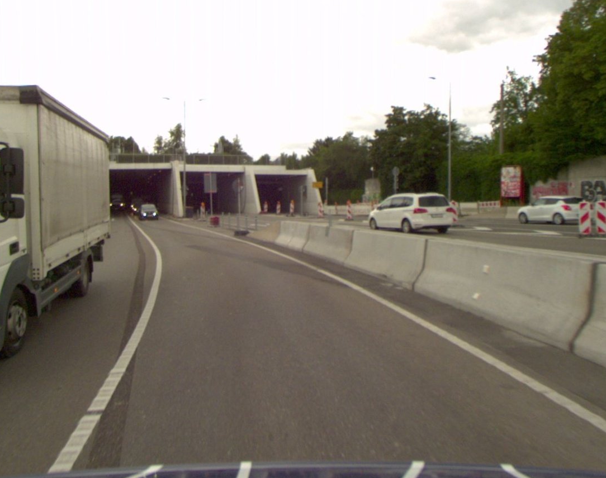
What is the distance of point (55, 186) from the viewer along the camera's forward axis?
6263mm

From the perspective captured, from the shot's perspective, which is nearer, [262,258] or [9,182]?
[9,182]

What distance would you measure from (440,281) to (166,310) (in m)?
4.26

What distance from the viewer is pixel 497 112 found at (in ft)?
224

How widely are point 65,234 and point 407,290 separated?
17.8 feet

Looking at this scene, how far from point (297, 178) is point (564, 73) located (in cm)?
4847

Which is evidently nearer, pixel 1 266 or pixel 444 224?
pixel 1 266

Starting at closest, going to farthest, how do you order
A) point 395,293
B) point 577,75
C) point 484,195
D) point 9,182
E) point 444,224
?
1. point 9,182
2. point 395,293
3. point 444,224
4. point 577,75
5. point 484,195

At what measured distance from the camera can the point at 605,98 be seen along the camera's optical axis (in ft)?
114

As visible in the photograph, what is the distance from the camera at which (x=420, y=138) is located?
5199 cm

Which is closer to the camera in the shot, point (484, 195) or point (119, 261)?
point (119, 261)

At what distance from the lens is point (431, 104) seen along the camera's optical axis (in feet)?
173

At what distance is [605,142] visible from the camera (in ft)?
127

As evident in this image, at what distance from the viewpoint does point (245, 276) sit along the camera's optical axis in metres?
11.3

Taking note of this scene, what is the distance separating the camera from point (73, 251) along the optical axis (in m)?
7.32

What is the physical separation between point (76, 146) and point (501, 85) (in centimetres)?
6958

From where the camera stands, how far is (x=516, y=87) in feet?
224

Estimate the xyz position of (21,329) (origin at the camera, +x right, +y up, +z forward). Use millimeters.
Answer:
(-3171, -1004, 5396)

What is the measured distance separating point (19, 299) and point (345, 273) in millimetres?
7340

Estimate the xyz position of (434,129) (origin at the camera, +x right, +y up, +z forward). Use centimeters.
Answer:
(1323, 1156, 5477)

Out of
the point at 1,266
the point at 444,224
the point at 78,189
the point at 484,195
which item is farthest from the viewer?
the point at 484,195

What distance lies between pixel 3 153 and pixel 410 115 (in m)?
50.8

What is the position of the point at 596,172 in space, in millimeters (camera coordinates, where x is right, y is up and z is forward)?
(19988, 4737, 37888)
